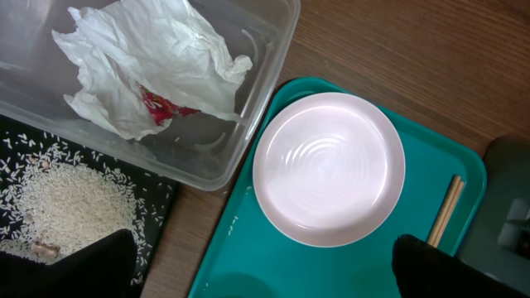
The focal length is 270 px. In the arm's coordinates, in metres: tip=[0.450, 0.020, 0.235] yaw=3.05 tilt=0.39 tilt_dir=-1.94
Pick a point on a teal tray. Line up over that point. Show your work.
Teal tray: at (258, 265)
Where the gripper would land: (243, 162)
Offset right in the picture ~ 0.021 m
Offset up in the picture ~ -0.134 m
Picture right, in the arm's axes = (cos(yaw), sin(yaw)) = (cos(3.05), sin(3.05)) = (-0.996, 0.091)
Picture up, in the arm's axes = (-sin(yaw), cos(yaw)) = (-0.091, -0.996)
Move = offset right * picture right + offset up * picture up = 0.021 * (-0.996, 0.091) + (-0.134) * (-0.091, -0.996) = (-0.009, 0.135) m
Goal = tip + move = (0.450, 0.020) + (-0.009, 0.135) = (0.441, 0.155) m
Length of the move = sqrt((-0.009)**2 + 0.135**2) = 0.135 m
Lined up before the move (within 0.02 m)? 0.135 >= 0.02, so no
